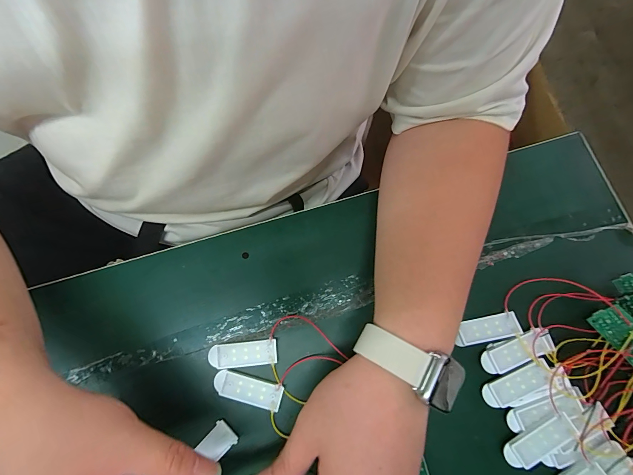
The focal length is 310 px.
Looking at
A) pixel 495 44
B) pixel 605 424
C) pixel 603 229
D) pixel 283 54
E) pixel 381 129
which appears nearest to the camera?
pixel 283 54

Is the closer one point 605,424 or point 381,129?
point 605,424

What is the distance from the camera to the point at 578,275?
0.286 meters

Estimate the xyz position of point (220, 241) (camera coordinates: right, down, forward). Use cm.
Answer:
(-9.0, 0.3, 29.1)

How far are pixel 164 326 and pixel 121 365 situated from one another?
0.046 meters

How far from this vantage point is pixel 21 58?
0.172m

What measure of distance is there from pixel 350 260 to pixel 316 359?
93mm

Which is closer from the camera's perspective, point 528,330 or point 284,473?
point 284,473

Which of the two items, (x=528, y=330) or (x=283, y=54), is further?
(x=528, y=330)

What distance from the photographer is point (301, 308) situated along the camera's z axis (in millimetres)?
278

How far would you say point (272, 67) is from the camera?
16.3 cm

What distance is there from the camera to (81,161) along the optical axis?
0.820 feet

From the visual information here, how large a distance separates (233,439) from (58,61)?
283mm

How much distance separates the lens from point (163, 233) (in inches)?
13.20

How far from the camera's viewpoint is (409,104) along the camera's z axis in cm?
25.1

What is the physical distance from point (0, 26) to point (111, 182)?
0.118 metres

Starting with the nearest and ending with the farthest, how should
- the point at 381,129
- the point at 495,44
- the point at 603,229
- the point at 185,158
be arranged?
the point at 495,44 → the point at 185,158 → the point at 603,229 → the point at 381,129

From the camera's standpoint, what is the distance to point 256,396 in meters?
0.257

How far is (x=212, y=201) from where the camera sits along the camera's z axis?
0.943 ft

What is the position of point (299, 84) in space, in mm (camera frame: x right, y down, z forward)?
(-10, -88, 177)

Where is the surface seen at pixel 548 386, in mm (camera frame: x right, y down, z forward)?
(191, 122, 255)

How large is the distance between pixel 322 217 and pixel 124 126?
17.2cm

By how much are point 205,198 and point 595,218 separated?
374 mm
